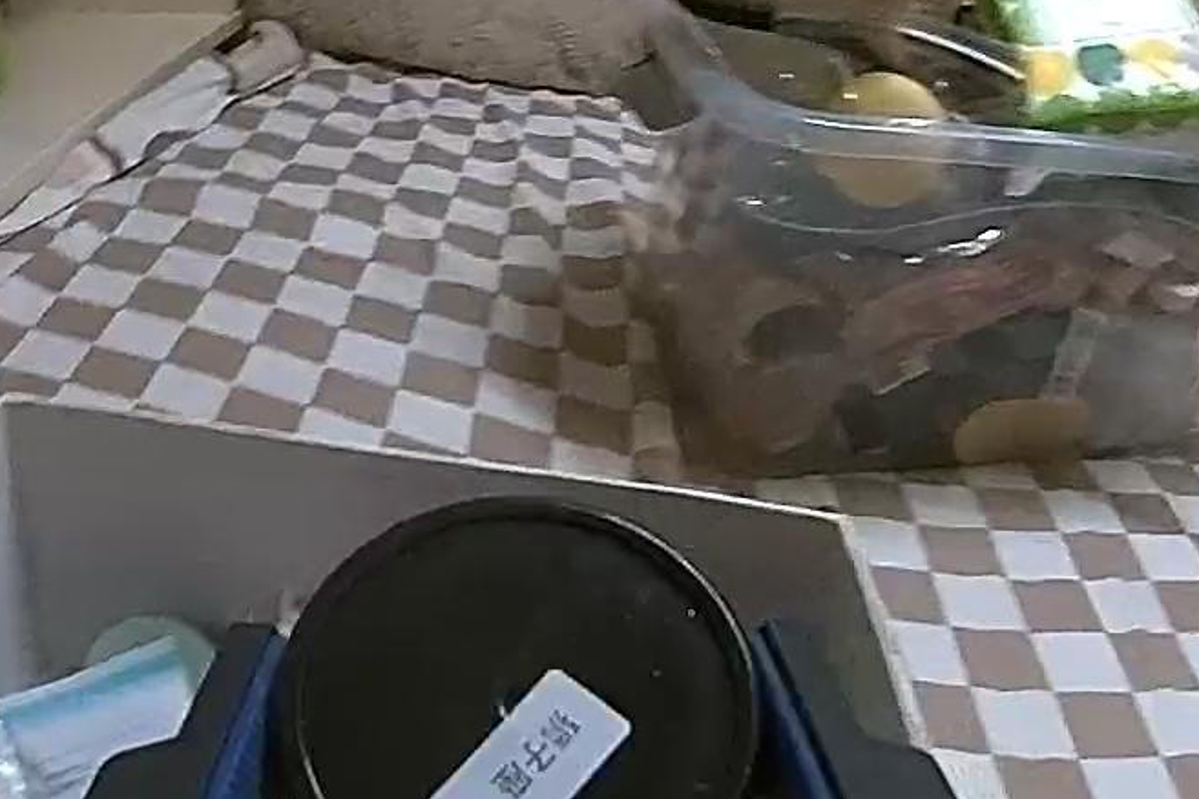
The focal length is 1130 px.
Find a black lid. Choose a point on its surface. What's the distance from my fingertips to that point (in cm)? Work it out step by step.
Where the fingertips would meet: at (505, 661), depth ≈ 13.1 cm
Black lid: at (442, 633), depth ≈ 11.1 cm
Ahead = object depth - fingertip depth = 11.1 - 13.1 = -2.0 cm
Right of the fingertips ≈ -0.6 cm
Down from the fingertips ≈ -0.8 cm
Straight-line distance = √(ahead² + right² + down²) = √((-2.0)² + (-0.6)² + (-0.8)²) = 2.2 cm
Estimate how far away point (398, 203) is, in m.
0.741
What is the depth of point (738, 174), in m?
0.486
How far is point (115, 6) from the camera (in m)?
0.987
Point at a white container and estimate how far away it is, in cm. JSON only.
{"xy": [847, 289], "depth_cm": 50.3}
